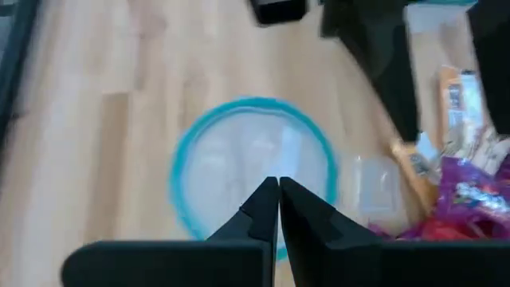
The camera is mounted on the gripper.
The forward distance from the fingertips along the tool axis to the purple packet at (x=473, y=196) is 78 millimeters.
To face the purple packet at (x=473, y=196) head-on, the hand should translate 159 millimeters right and 50 millimeters down.
